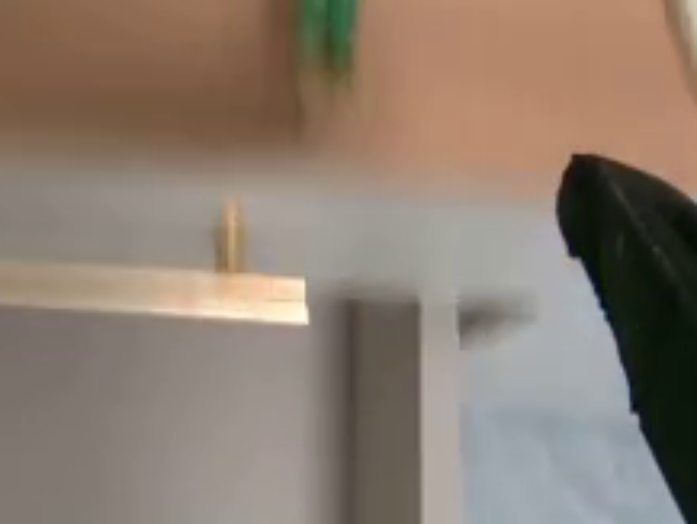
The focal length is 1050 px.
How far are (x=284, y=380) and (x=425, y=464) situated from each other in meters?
0.132

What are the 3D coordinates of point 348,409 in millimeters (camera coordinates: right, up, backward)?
(-4, -82, -605)

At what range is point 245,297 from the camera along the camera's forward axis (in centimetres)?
35.5

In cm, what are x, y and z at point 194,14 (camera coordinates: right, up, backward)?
(-3.4, 5.5, -22.8)

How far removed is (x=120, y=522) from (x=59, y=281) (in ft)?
0.894

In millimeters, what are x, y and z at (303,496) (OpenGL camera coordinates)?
(-28, -129, -594)

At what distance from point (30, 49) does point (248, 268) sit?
15.6cm

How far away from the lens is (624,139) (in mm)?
246

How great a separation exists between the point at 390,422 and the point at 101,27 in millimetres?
350

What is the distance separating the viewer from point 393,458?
0.530 metres

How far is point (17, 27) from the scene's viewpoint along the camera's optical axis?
21.7cm

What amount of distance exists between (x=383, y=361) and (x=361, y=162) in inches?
13.10

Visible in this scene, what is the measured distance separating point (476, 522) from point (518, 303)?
575mm

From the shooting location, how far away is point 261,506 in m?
0.589

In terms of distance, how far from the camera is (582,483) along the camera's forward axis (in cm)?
103.2

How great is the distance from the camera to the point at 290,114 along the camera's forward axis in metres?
0.230

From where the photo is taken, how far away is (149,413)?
58.3 centimetres

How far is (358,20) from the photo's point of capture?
236 millimetres
